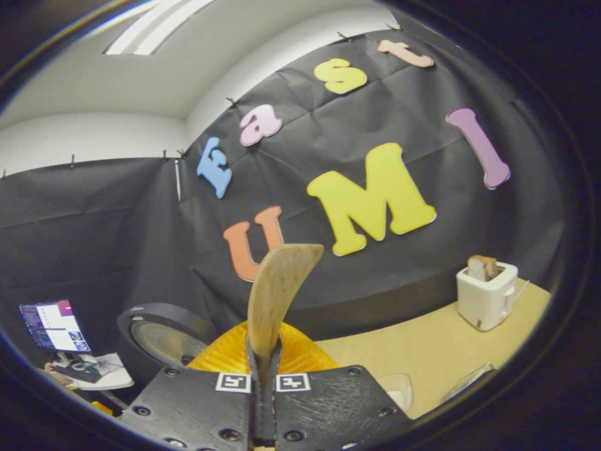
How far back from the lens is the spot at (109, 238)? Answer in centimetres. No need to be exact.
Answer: Close to 73 cm.
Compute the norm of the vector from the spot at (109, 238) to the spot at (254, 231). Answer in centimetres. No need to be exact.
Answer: Estimated: 80 cm.
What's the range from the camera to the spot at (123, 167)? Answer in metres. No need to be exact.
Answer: It's 0.90 m away.
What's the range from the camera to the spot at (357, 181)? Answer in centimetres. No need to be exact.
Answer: Depth: 65 cm.
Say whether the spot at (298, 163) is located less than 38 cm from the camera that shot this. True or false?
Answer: False
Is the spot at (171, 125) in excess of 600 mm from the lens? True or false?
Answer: True
